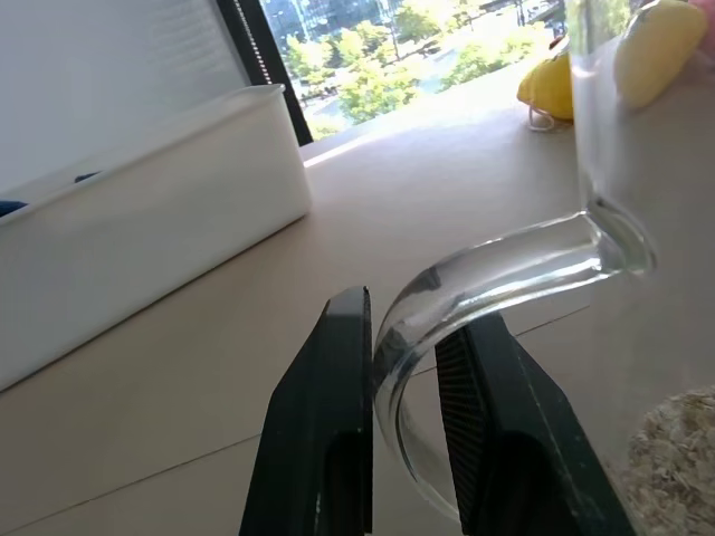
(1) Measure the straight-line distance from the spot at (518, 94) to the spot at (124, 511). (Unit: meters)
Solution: 0.339
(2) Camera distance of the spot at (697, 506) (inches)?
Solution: 3.8
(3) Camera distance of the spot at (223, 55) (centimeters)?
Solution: 66.1
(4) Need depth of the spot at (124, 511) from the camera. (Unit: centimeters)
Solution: 16.4
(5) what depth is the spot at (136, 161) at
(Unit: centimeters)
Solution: 24.3
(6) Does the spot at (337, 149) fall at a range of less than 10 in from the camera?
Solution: nope
